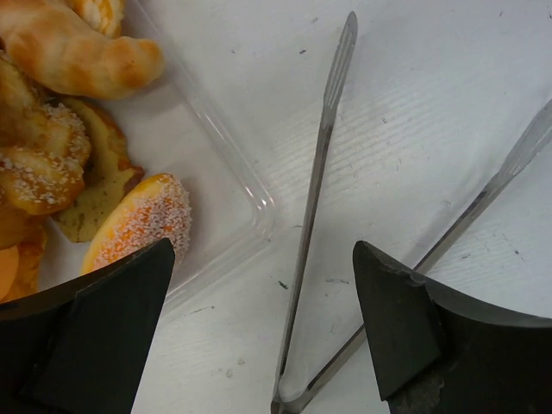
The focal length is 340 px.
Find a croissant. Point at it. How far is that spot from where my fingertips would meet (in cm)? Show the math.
Where the fingertips would meet: at (261, 249), depth ≈ 14.9 cm
Croissant: at (54, 47), depth ≈ 20.1 cm
Forward = object depth - fingertip depth = 20.1 - 14.9 = 5.2 cm
Right of the fingertips ≈ -12.7 cm
Down from the fingertips ≈ -11.6 cm
Total distance = sqrt(forward^2 + right^2 + down^2) = sqrt(5.2^2 + (-12.7)^2 + (-11.6)^2) = 18.0 cm
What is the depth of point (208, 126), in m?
0.256
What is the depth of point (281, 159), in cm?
24.3
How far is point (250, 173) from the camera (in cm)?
25.0
